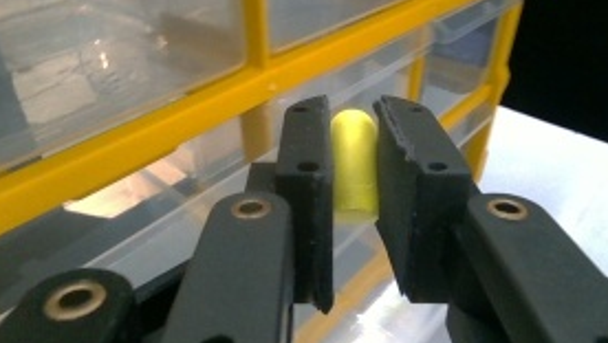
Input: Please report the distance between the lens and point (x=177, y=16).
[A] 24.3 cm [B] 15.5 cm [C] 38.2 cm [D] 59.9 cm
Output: [B]
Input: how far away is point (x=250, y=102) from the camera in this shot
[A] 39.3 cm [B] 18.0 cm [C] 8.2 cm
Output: [B]
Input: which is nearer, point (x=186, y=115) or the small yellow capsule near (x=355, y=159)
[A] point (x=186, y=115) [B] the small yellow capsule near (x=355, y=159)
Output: [B]
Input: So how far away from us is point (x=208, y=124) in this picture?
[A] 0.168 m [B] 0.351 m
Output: [A]
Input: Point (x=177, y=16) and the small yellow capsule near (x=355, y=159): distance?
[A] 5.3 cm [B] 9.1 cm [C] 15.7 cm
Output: [B]
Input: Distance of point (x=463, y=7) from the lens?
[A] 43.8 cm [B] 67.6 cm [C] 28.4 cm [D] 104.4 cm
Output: [C]
